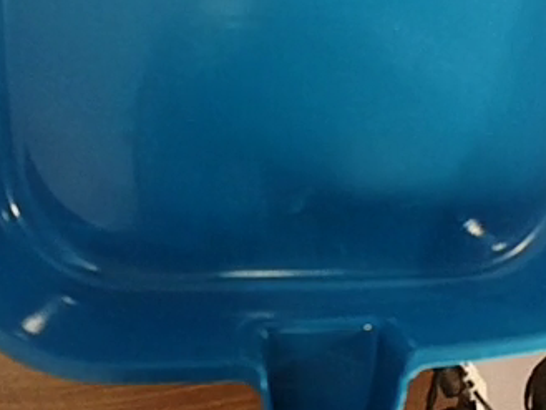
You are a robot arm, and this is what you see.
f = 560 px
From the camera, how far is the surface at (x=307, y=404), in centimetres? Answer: About 7.5 cm.
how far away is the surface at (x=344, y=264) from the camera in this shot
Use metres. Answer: About 0.092 m.
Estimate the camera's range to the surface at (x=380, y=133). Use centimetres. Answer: About 8.8 cm.
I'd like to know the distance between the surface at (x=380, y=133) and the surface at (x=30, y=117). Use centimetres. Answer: About 5.7 cm.
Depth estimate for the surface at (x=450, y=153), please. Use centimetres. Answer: About 9.0 cm.
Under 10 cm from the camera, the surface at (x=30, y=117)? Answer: Yes.
